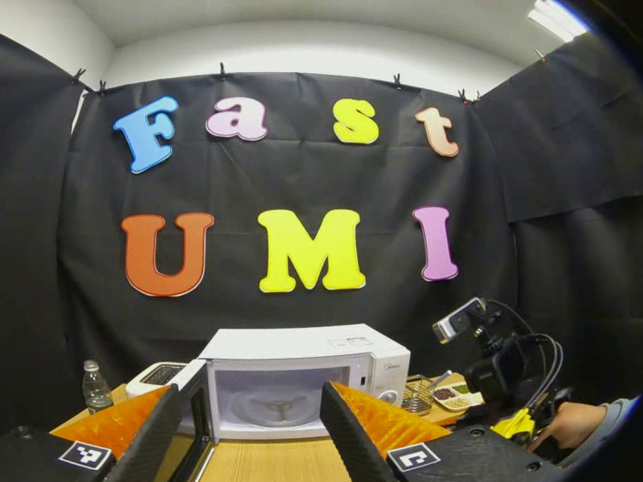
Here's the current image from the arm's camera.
- From where the camera sits, does the spot at (209, 398) lie nearer than the spot at (427, 288)?
A) No
B) Yes
- B
- How far away does the spot at (162, 230) sit from the point where this was shot?
A) 82 cm
B) 217 cm
C) 133 cm
- A
- Range to the spot at (44, 93)?
A) 27 cm
B) 54 cm
C) 38 cm
- B
- Compare the spot at (366, 441) with the spot at (298, 168): which one is closer to the camera?
A) the spot at (366, 441)
B) the spot at (298, 168)
- A
- How far away from the viewer does the spot at (181, 333) sit?
A) 77 cm
B) 38 cm
- A
- Tell me the distance between the spot at (427, 288) and the spot at (44, 93).
A) 543 cm
B) 1009 cm
C) 292 cm
D) 157 cm
- D
